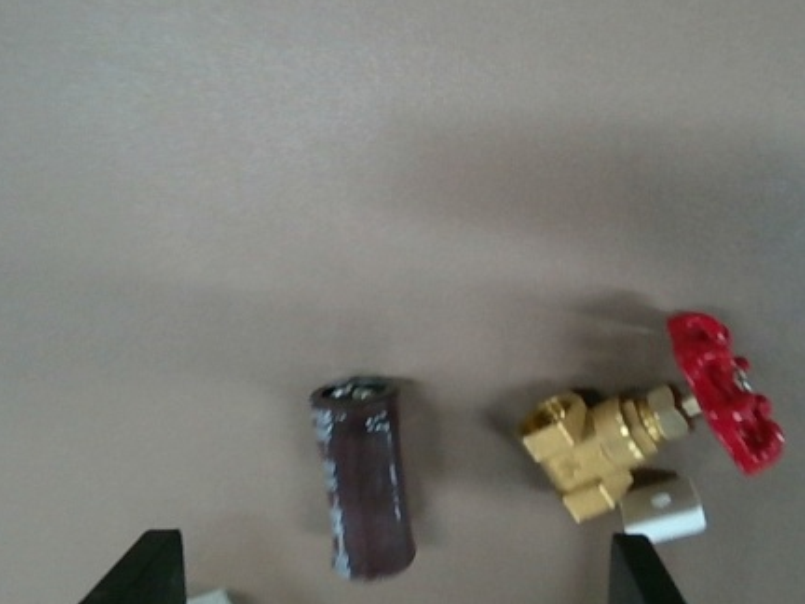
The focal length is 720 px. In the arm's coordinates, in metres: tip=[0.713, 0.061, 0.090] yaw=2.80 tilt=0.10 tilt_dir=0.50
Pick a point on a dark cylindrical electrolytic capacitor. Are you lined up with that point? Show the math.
Dark cylindrical electrolytic capacitor: pixel (366, 478)
Where the gripper would land: (429, 434)
Offset right in the picture ≈ -0.019 m
Offset up in the picture ≈ -0.004 m
Picture right, in the arm's axes = (cos(yaw), sin(yaw)) = (cos(2.80), sin(2.80)) = (-0.942, 0.335)
Picture up, in the arm's axes = (-sin(yaw), cos(yaw)) = (-0.335, -0.942)
Move = offset right * picture right + offset up * picture up = -0.019 * (-0.942, 0.335) + (-0.004) * (-0.335, -0.942) = (0.019, -0.003) m
Target = tip + move = (0.713, 0.061) + (0.019, -0.003) = (0.732, 0.058) m
Length of the move = sqrt(0.019^2 + (-0.003)^2) = 0.019 m
Lined up (within 0.02 m)? 0.019 < 0.02, so yes
